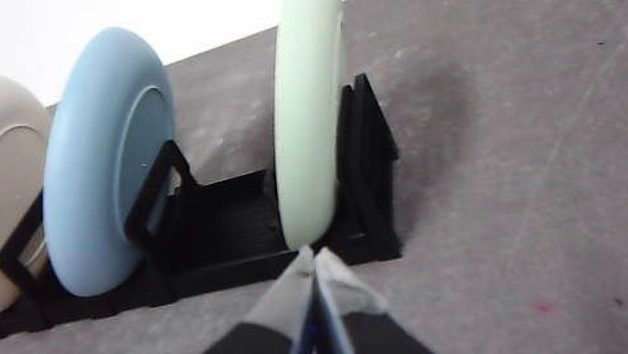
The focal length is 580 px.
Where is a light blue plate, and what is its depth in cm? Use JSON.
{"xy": [114, 112], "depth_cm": 37.1}
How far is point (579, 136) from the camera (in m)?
0.407
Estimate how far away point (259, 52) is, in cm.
75.8
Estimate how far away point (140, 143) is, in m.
0.423
